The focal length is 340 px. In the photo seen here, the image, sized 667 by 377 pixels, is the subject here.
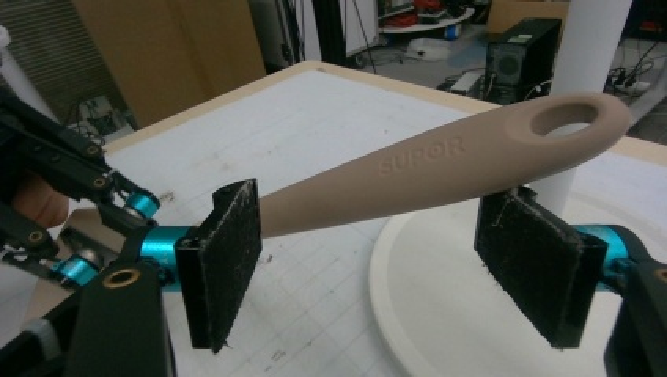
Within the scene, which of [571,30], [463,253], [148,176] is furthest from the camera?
[148,176]

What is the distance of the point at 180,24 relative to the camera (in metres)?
1.618

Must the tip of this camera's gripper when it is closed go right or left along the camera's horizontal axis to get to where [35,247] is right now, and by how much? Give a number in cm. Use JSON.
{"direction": "left", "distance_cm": 14.9}

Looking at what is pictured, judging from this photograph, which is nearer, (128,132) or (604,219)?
(604,219)

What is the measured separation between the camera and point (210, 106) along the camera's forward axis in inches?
24.26

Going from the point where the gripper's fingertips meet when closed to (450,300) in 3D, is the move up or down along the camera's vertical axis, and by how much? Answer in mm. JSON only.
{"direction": "down", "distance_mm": 62}

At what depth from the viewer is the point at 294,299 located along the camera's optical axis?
0.247 m

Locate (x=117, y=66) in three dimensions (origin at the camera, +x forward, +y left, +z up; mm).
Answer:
(1550, 984, 563)

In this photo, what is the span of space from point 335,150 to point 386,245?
17.2 centimetres

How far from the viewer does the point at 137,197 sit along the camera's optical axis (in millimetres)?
191

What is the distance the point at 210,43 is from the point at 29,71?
0.997 meters

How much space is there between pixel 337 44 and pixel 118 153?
1.094 m

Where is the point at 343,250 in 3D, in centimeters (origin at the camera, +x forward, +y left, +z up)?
(27.7, -0.9, -4.9)

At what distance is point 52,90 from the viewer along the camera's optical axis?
74.74 inches

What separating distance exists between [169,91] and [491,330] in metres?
1.872

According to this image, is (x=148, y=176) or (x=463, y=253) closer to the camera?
(x=463, y=253)

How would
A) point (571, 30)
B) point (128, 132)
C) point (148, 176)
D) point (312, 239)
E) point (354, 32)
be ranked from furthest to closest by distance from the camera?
point (354, 32) > point (128, 132) > point (148, 176) > point (312, 239) > point (571, 30)

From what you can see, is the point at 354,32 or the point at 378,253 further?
the point at 354,32

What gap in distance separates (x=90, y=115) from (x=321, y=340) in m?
2.334

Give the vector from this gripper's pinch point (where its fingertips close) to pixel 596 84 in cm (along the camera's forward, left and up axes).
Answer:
(3.1, -10.3, 5.3)

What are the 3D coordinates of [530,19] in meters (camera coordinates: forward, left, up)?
(1.558, -0.914, 0.783)

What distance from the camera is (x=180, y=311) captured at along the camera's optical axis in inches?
9.99

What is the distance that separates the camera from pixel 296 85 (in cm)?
58.3

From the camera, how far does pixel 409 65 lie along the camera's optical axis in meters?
2.305

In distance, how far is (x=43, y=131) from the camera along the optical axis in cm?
19.0

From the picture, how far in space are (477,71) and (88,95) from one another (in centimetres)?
233.7

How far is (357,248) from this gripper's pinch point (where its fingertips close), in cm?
16.8
